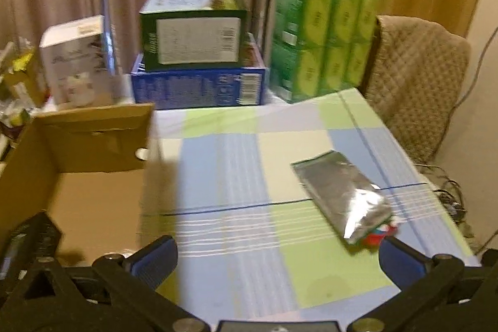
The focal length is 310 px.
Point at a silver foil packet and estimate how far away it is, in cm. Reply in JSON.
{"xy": [342, 193], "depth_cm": 44.0}
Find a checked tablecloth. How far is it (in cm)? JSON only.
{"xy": [246, 166], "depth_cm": 52.8}
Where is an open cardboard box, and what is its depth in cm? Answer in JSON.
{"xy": [81, 158], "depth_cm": 43.6}
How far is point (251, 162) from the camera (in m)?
0.536
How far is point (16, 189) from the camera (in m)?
0.304
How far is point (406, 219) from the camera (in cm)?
47.9
